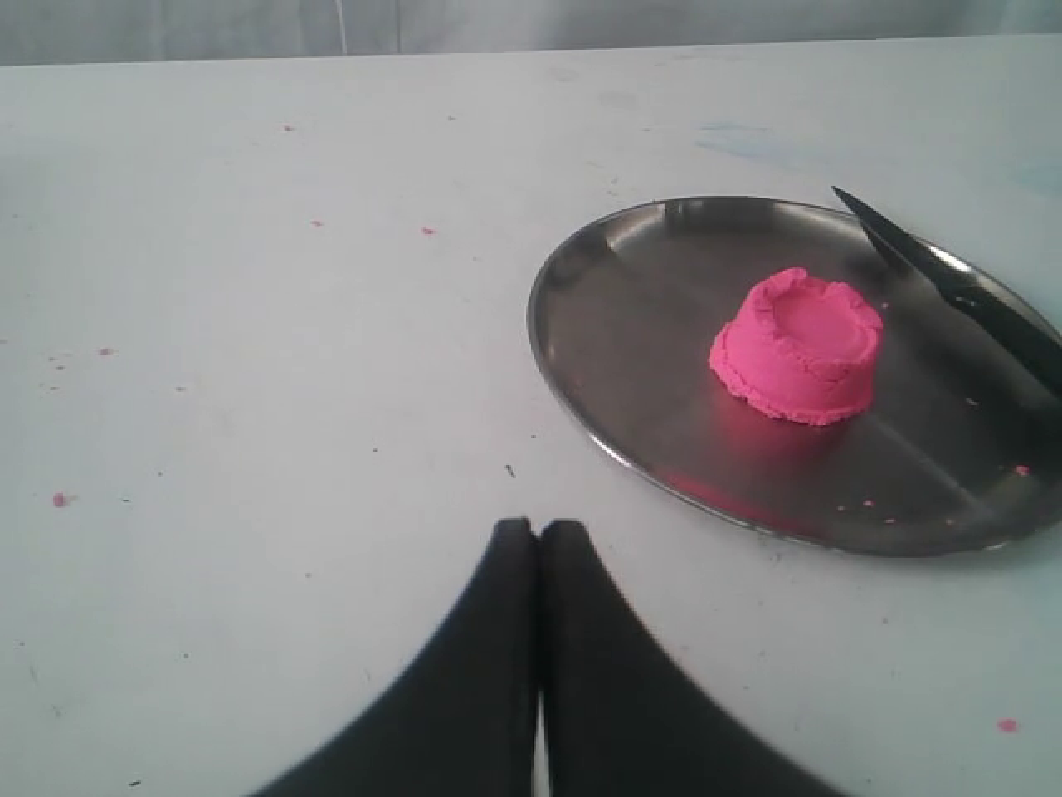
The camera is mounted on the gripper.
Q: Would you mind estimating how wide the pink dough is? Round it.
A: roughly 7 centimetres
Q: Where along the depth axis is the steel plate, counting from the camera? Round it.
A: Approximately 40 centimetres.
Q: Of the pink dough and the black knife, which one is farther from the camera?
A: It would be the black knife.
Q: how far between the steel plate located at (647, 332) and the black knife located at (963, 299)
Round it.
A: Best guess: 16 centimetres.
